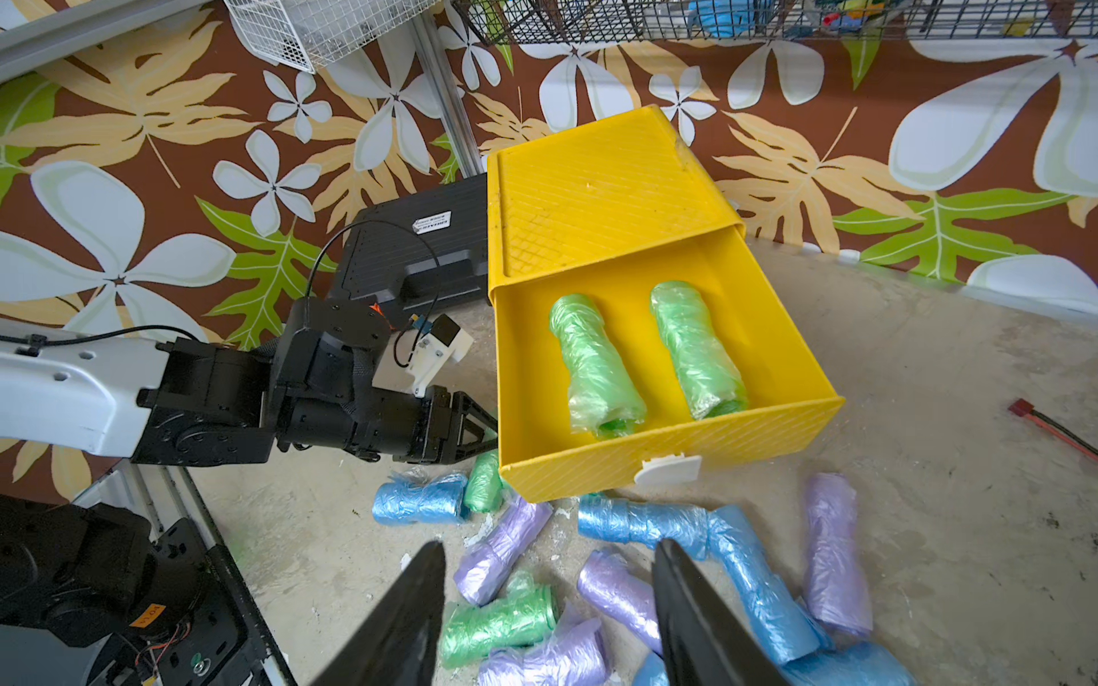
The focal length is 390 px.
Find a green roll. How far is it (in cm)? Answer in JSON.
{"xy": [711, 382], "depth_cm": 24.5}
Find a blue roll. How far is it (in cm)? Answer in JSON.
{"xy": [615, 520], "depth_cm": 35.2}
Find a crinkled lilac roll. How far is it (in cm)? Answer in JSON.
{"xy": [486, 565], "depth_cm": 35.6}
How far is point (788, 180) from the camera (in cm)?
51.6
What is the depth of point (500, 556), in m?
0.361
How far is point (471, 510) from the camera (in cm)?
39.9
